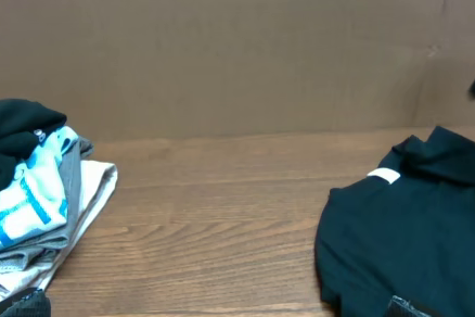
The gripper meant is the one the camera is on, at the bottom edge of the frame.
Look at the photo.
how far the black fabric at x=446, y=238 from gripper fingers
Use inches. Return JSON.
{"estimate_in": 14.0}
